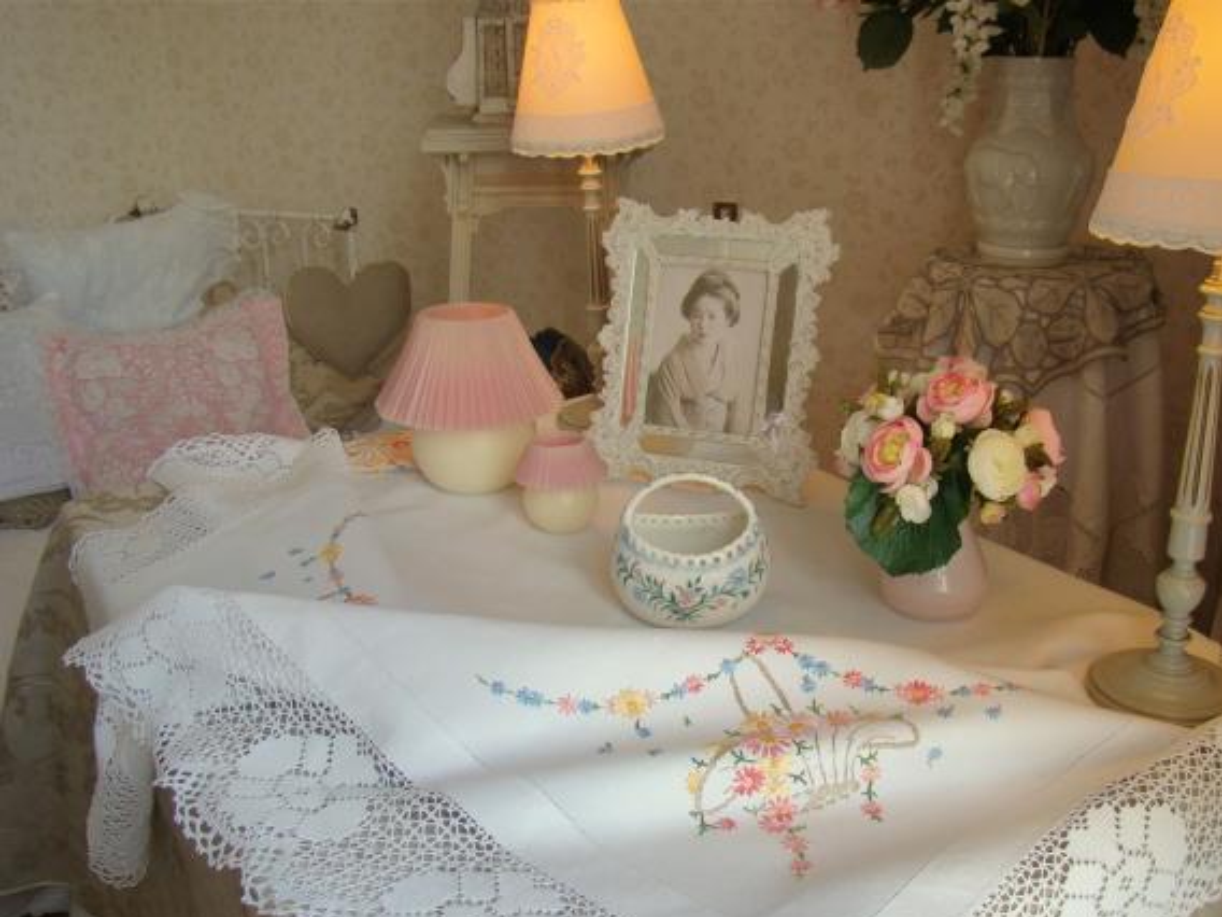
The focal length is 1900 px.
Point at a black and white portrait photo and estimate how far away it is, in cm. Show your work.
Pixel: (706, 349)
Opposite edges: (695, 431), (717, 267)
Span in pixels = √((717 − 695)² + (431 − 267)²) = 165 px
Actual span ≈ 18.6 cm
Depth = focal length × actual span ÷ span in pixels = 1900 × 18.6 ÷ 165 = 214.2 cm
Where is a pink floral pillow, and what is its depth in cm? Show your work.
Pixel: (168, 388)
Opposite edges: (57, 420), (285, 354)
Span in pixels = √((285 − 57)² + (420 − 354)²) = 237 px
Actual span ≈ 35.0 cm
Depth = focal length × actual span ÷ span in pixels = 1900 × 35.0 ÷ 237 = 280.6 cm
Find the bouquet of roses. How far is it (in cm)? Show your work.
Pixel: (941, 461)
Opposite edges: (846, 519), (1040, 407)
Span in pixels = √((1040 − 846)² + (519 − 407)²) = 224 px
Actual span ≈ 21.7 cm
Depth = focal length × actual span ÷ span in pixels = 1900 × 21.7 ÷ 224 = 184.1 cm
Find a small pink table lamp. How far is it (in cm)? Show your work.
Pixel: (467, 394)
Opposite edges: (467, 302), (470, 494)
Span in pixels = √((470 − 467)² + (494 − 302)²) = 192 px
Actual span ≈ 21.4 cm
Depth = focal length × actual span ÷ span in pixels = 1900 × 21.4 ÷ 192 = 211.8 cm
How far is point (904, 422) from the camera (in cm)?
184.0
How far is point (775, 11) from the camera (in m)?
3.176
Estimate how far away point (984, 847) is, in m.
1.591
